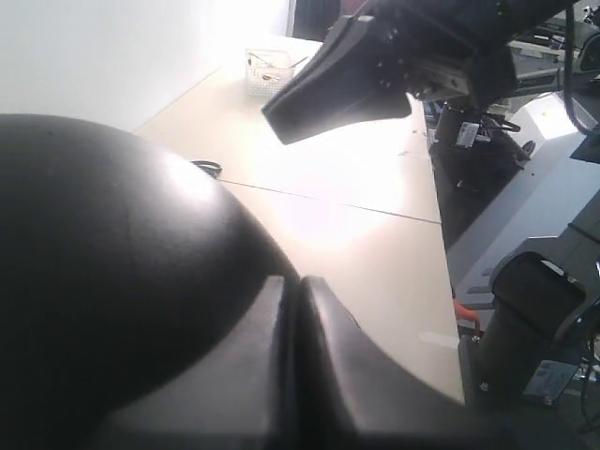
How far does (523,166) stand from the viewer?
1.541 meters

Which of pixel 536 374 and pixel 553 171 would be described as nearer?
pixel 536 374

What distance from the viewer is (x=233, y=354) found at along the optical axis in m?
0.083

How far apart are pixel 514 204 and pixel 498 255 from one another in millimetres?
179

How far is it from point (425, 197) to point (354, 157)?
0.185 metres

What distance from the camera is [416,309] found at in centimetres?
59.8

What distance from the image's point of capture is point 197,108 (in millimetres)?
1120

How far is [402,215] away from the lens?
2.570 feet

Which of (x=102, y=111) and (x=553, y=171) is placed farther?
(x=553, y=171)

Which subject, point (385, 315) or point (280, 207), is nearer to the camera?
point (385, 315)

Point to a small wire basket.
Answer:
(267, 70)

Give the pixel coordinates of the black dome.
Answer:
[95,263]

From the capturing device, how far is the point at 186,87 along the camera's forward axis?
117.9 centimetres

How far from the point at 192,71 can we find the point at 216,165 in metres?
0.437

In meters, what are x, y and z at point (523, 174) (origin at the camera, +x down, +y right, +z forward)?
(-0.098, 0.749, 1.544)

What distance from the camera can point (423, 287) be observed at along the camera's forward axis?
25.01 inches

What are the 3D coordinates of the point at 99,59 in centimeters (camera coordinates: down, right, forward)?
(-25.0, -34.2, 80.5)

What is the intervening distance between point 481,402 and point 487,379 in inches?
1.35

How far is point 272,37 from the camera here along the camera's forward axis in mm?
1765
